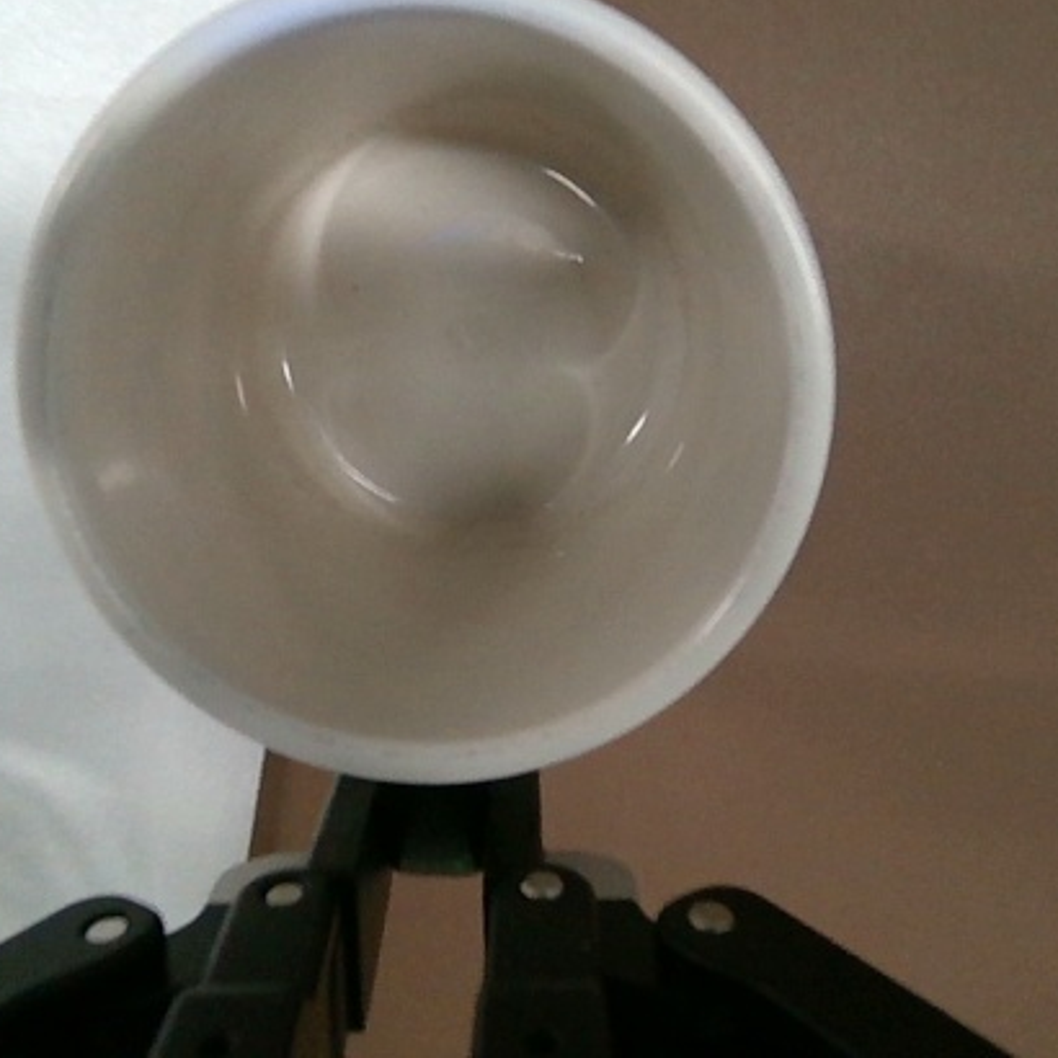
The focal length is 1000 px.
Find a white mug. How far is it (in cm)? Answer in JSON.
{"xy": [432, 367], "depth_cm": 19.3}
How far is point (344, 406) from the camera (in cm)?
19.3
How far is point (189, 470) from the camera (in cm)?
15.2
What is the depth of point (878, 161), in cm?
23.4
